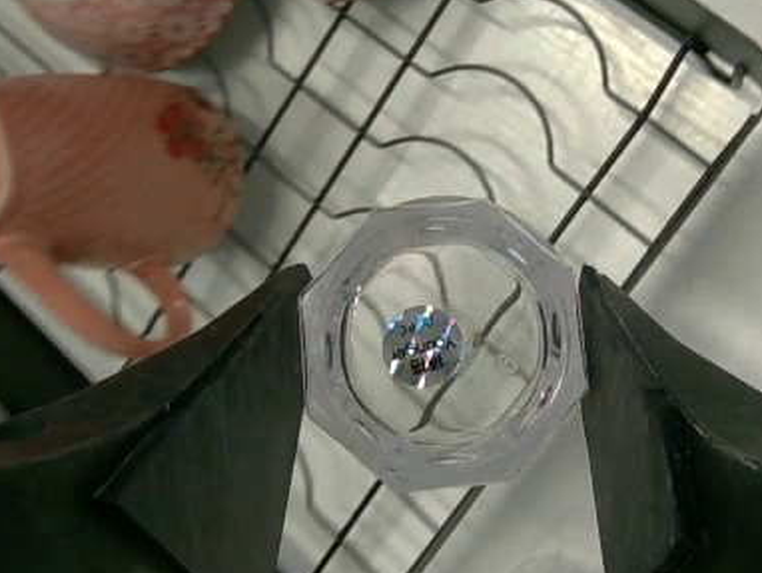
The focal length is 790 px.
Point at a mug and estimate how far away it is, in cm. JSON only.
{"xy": [42, 172], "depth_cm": 25.4}
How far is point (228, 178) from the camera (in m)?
0.33
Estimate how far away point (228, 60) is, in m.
0.37
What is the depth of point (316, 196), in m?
0.36
